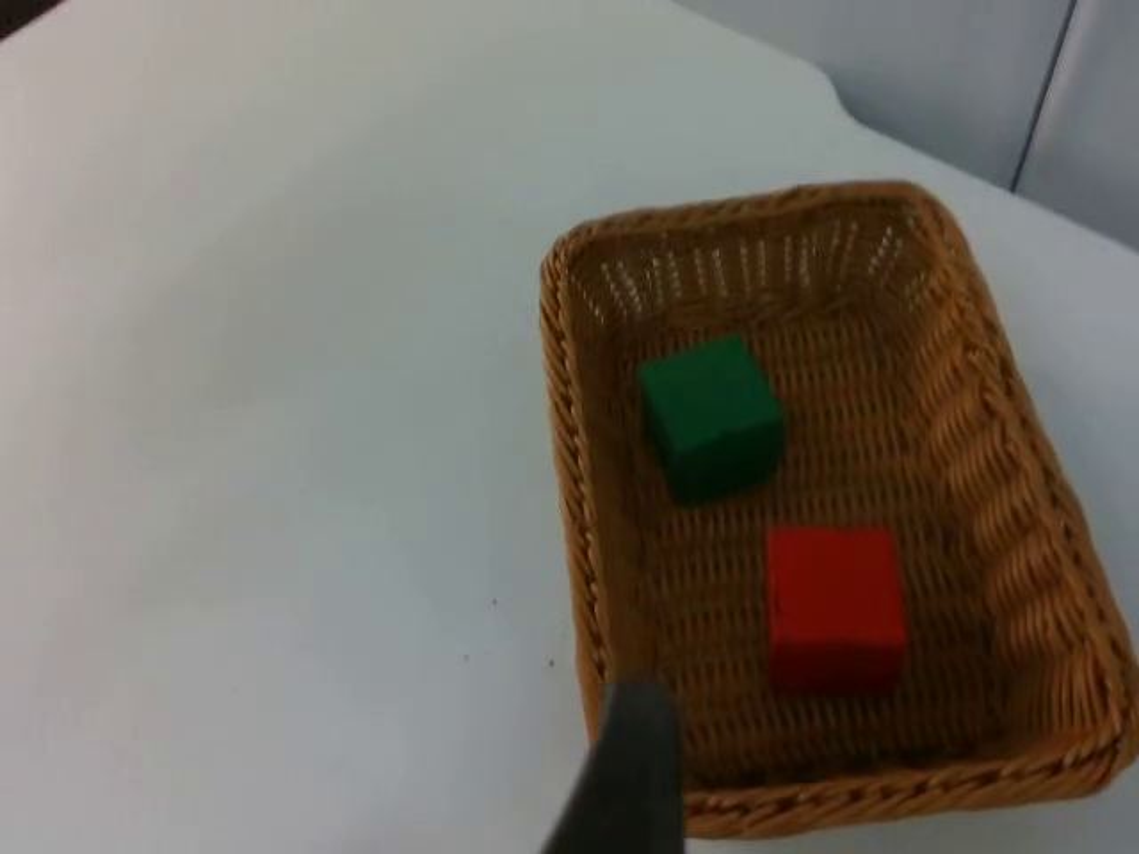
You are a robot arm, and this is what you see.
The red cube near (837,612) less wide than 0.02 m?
No.
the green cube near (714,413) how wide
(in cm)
About 6.1 cm.
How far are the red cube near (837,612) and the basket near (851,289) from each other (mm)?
About 201 mm.
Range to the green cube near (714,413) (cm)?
About 46.0 cm.
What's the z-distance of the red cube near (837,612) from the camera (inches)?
About 15.9 in.
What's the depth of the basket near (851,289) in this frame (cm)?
About 54.1 cm.
